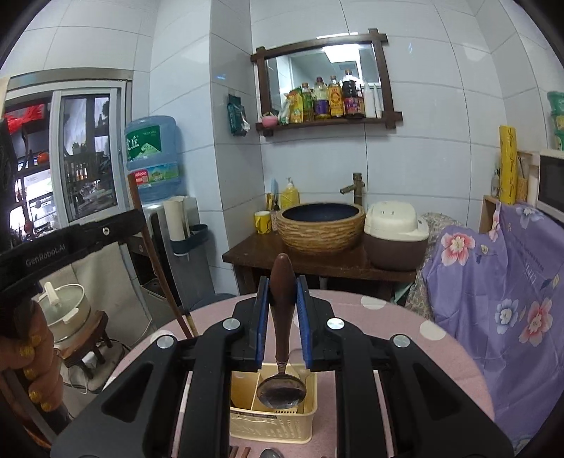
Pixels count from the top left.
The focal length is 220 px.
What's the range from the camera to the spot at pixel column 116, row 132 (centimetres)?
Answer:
81.0 cm
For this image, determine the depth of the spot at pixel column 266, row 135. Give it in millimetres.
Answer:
1157 mm
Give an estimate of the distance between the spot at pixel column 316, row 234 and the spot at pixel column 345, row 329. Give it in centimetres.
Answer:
69.5 cm
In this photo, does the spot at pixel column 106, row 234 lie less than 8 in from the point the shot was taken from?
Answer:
yes
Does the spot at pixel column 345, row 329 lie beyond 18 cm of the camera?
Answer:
no
